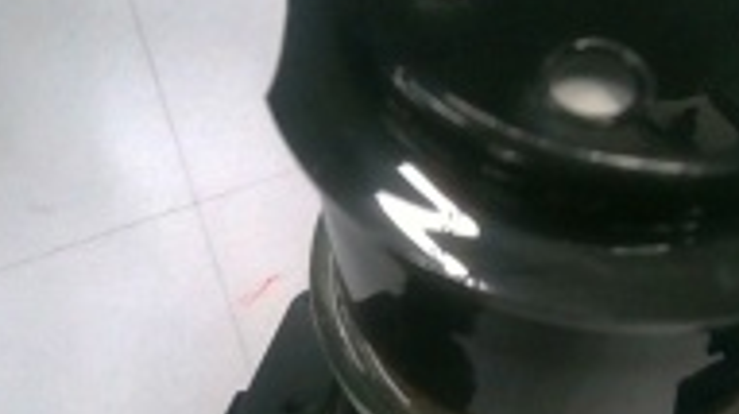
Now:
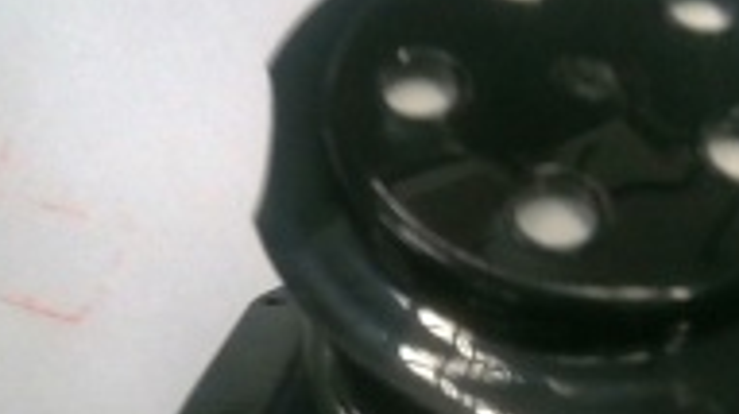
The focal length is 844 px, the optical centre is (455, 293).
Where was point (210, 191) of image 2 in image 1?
hidden
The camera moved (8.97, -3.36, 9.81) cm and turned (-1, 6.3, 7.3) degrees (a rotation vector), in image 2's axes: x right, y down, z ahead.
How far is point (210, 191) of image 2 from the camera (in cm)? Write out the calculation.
Same point in image 1: hidden, so can't triangulate
Depth ≈ 17.7 cm
